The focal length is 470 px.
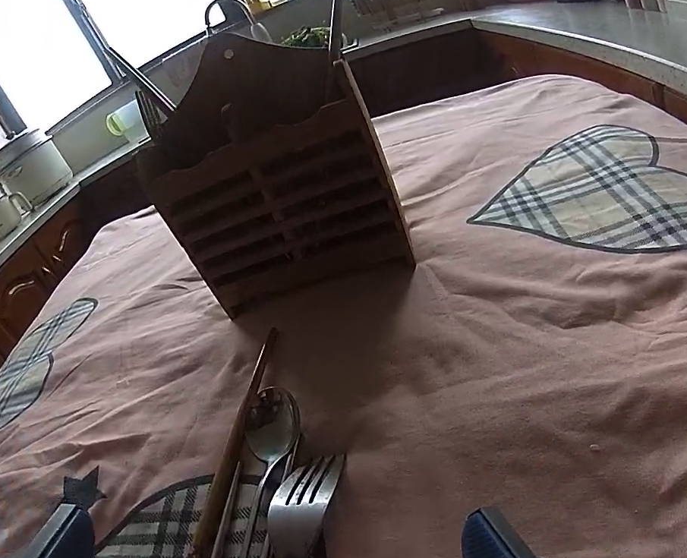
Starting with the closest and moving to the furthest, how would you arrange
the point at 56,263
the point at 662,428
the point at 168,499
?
the point at 662,428
the point at 168,499
the point at 56,263

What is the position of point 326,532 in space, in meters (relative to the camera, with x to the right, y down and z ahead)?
(-0.005, 0.100, 0.167)

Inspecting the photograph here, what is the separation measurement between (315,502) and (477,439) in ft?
0.235

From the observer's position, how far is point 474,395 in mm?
199

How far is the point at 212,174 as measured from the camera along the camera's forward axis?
28.1 centimetres

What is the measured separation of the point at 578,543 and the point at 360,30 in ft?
5.863

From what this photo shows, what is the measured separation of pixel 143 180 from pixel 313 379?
0.556 ft

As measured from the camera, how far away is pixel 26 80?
6.465 feet

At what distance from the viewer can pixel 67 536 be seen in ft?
0.257

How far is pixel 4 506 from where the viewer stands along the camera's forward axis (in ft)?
0.778

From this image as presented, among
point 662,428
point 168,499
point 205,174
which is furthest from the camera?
point 205,174

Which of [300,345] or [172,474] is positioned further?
[300,345]

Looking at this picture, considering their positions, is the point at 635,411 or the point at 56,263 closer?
the point at 635,411

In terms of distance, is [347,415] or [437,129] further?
[437,129]

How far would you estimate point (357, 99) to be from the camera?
0.259m

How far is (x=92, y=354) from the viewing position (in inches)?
14.41

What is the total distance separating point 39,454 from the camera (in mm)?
270

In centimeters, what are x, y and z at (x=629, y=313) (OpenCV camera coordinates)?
(14.4, 0.9, 20.4)

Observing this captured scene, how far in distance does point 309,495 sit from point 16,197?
177.9 centimetres

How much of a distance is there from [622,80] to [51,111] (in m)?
2.565

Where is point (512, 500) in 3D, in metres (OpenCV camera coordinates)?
(0.066, 0.078, 0.151)

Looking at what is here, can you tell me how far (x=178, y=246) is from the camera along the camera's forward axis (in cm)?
51.8

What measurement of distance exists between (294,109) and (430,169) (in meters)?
0.163
